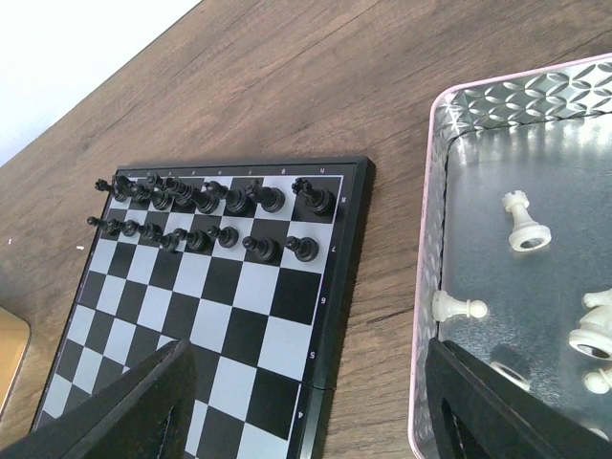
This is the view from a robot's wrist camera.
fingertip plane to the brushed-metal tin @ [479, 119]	5.5 inches
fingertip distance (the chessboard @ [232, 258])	7.1 inches
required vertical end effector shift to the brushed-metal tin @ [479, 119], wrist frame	up by 1.6 inches
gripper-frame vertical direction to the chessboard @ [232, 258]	down
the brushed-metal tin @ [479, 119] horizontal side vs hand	right
